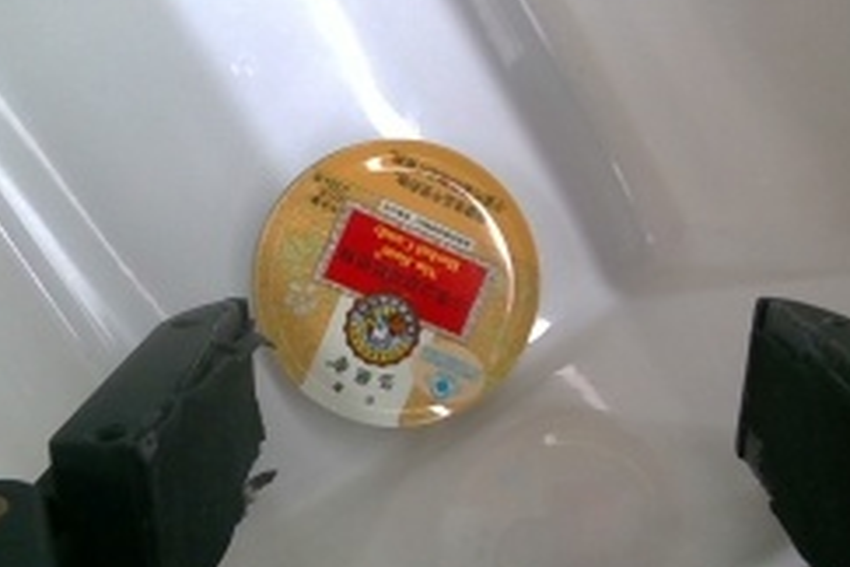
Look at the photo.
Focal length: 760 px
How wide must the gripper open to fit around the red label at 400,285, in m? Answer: From the image, the width of the red label at 400,285 is estimated at 0.015 meters.
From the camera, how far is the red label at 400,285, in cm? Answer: The camera is separated from the red label at 400,285 by 18.1 centimeters.
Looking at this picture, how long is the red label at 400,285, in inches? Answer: The span of the red label at 400,285 along its longest direction is 1.4 inches.
